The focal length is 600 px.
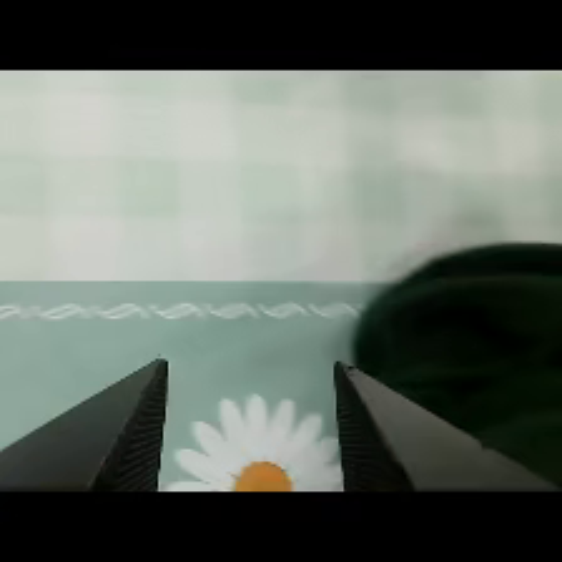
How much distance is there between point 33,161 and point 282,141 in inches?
6.21

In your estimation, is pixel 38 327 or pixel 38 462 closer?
pixel 38 462

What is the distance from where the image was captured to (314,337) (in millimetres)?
398

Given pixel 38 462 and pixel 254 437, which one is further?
pixel 254 437

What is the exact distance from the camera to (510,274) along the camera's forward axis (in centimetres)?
43.1

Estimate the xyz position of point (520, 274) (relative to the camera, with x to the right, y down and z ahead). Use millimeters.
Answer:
(186, -12, 433)

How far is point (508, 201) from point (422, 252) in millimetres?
80

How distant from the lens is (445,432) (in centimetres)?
8.6

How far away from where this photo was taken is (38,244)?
1.178ft

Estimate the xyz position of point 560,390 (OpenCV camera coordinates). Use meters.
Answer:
(0.211, 0.070, 0.426)

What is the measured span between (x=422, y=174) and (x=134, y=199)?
202mm

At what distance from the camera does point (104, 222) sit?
1.214ft

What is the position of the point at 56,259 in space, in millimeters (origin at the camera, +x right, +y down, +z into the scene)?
(-123, -19, 361)

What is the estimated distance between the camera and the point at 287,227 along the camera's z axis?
399mm

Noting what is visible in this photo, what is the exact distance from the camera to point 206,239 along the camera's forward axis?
1.263 feet

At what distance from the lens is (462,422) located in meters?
0.415

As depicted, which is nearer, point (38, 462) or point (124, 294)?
point (38, 462)

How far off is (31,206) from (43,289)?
0.166 feet

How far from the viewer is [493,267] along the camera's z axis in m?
0.430

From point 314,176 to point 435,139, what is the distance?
97 millimetres

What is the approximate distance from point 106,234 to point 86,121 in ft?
0.236
